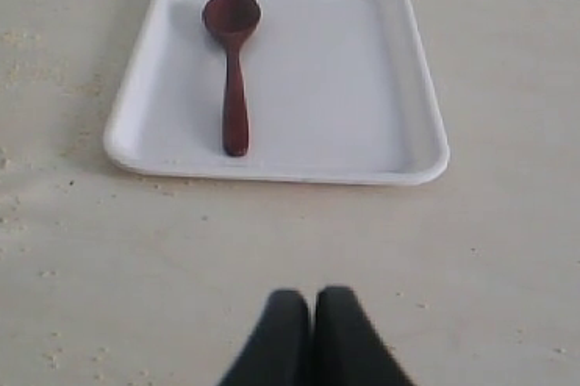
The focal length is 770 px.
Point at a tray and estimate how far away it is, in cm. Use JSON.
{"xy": [343, 108], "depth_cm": 48.4}
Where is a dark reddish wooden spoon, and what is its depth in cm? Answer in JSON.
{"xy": [232, 14], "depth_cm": 55.0}
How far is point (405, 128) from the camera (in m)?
0.468
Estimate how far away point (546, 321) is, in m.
0.356
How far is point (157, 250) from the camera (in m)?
0.375
